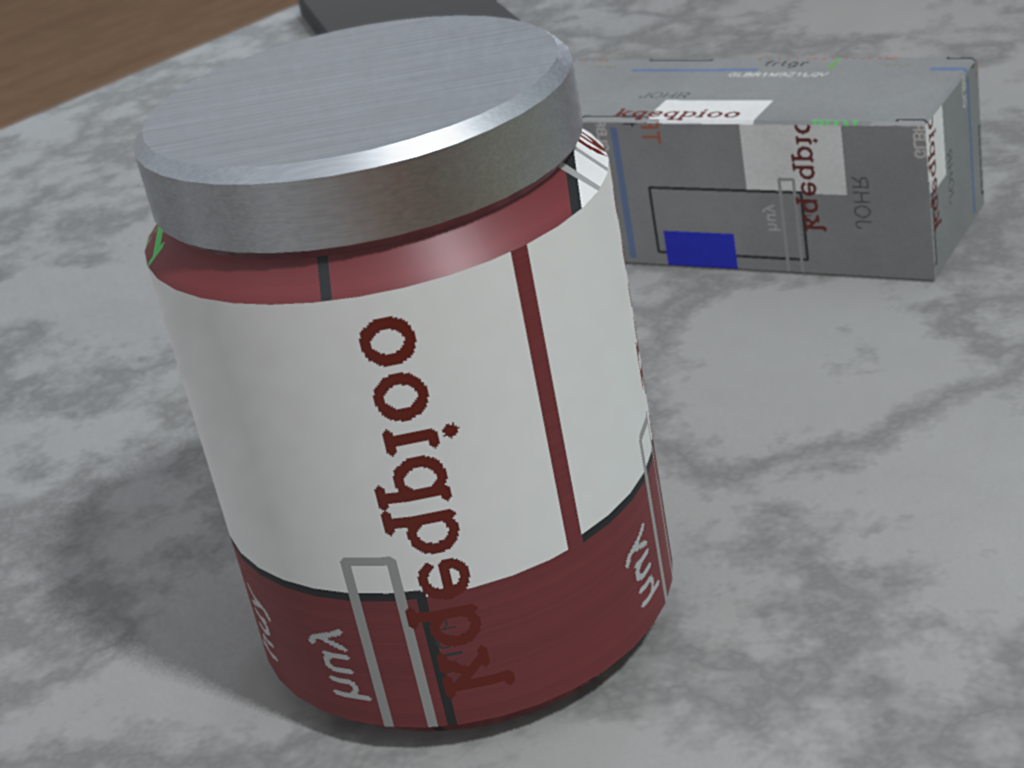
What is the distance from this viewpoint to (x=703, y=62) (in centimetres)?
45.7

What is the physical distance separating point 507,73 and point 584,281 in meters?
0.035

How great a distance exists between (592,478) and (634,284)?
169 mm

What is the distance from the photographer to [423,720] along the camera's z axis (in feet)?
0.929

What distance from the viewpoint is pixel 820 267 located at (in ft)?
1.382

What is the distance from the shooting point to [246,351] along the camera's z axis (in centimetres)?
25.5

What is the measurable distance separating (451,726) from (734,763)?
0.049 meters

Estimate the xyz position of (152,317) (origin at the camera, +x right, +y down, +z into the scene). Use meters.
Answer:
(-0.102, -0.019, 0.475)

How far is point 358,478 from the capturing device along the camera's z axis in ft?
0.855

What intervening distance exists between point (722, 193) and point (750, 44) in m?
0.189

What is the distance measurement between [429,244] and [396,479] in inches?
1.50

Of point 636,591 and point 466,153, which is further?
point 636,591

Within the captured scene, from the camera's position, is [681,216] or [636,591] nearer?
[636,591]

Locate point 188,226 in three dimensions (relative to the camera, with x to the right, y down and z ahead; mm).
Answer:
(-49, -24, 255)

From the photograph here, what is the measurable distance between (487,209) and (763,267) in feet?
0.627

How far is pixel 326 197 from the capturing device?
0.242m

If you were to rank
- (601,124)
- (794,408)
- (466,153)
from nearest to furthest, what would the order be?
(466,153), (794,408), (601,124)

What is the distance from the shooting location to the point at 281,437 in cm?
26.2

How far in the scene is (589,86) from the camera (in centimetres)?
45.6

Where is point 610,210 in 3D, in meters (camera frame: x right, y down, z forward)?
(0.016, -0.028, 0.273)

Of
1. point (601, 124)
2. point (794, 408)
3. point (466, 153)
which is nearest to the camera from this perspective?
point (466, 153)

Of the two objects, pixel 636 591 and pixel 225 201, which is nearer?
pixel 225 201

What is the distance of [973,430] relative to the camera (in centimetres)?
34.7
